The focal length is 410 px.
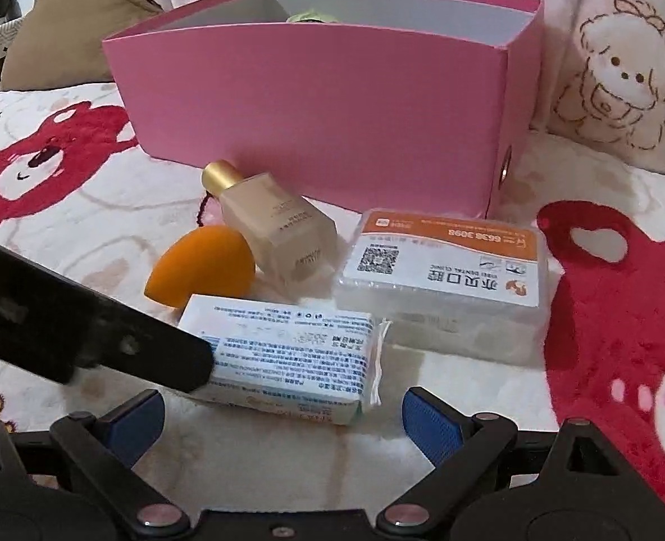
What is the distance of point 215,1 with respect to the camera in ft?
1.058

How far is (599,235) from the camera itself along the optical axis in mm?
209

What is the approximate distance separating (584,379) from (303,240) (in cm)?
14.0

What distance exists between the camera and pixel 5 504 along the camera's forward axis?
0.138ft

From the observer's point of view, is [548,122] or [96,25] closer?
[548,122]

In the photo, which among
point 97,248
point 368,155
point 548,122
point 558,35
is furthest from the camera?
point 548,122

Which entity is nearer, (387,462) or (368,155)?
(387,462)

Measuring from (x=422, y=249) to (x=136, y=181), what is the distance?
0.228m

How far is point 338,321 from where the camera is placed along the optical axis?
157mm

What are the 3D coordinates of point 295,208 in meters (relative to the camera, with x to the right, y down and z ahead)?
(-0.018, -0.031, 0.204)

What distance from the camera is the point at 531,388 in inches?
5.80

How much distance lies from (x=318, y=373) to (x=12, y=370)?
0.511ft

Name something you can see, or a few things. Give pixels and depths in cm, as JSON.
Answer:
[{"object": "white packet", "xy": [287, 360], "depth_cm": 14.5}]

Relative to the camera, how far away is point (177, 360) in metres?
0.111

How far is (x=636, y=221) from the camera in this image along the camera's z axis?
0.216m

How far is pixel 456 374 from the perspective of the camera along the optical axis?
157 millimetres

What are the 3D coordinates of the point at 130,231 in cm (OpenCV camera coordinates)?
(-12.6, -2.6, 24.1)

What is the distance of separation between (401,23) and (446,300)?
11.37 inches
